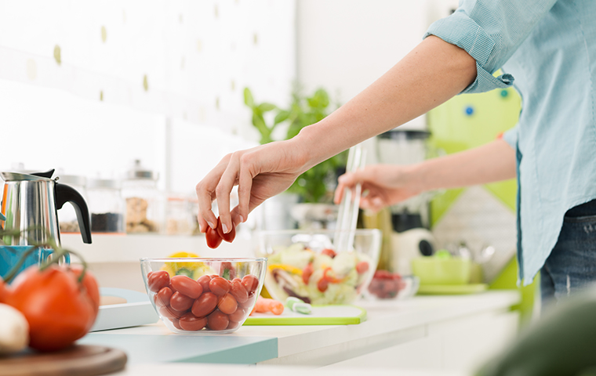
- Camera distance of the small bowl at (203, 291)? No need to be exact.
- 1000 millimeters
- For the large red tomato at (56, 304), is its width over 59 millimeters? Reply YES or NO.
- YES
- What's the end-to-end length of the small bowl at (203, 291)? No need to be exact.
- 130 millimeters
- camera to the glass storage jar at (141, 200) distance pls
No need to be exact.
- 1516 millimeters
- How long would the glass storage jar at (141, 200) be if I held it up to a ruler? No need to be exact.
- 126 millimeters
